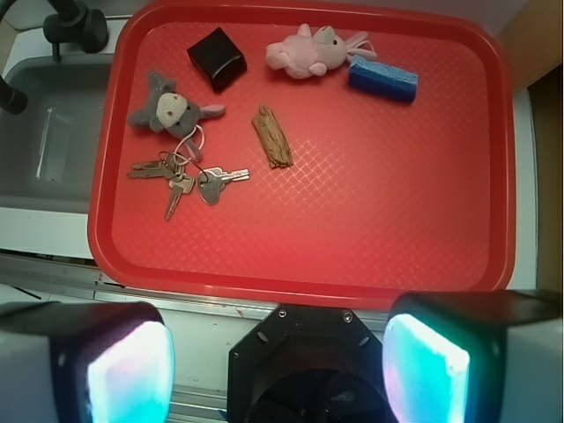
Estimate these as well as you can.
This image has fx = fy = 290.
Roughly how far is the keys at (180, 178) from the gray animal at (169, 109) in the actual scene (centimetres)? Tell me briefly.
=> I get 6.7cm.
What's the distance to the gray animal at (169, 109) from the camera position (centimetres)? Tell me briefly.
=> 26.6cm.
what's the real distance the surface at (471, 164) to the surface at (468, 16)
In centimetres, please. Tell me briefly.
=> The distance is about 17.0cm.
